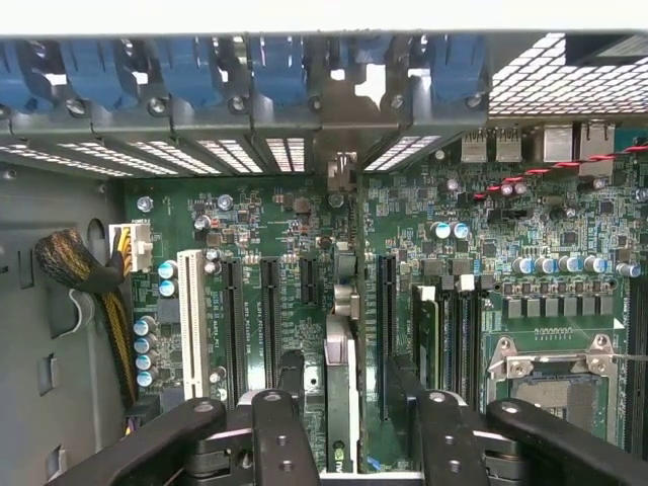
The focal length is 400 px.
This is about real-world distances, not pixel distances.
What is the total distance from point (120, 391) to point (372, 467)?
0.143 metres

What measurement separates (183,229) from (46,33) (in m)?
0.154

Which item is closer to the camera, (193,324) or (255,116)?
(255,116)

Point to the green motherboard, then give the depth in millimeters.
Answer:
(506, 233), 217 millimeters

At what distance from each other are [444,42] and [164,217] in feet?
0.547

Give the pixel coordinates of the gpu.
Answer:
(339, 376)

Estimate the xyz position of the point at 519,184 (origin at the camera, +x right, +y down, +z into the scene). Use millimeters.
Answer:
(101, -32, 204)

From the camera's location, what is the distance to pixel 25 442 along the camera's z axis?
142 mm

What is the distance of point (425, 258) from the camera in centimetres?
21.6

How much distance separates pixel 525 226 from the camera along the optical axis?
0.218 meters

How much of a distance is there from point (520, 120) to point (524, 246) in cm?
7.2

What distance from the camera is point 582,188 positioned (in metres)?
0.216

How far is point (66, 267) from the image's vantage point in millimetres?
142

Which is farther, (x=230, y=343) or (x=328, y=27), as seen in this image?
(x=230, y=343)

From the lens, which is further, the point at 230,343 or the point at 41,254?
the point at 230,343

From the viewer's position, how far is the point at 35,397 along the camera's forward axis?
0.148m

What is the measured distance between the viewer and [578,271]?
22.0cm

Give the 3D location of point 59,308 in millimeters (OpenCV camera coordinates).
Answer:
(-108, 25, 161)

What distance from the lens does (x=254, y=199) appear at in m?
0.211
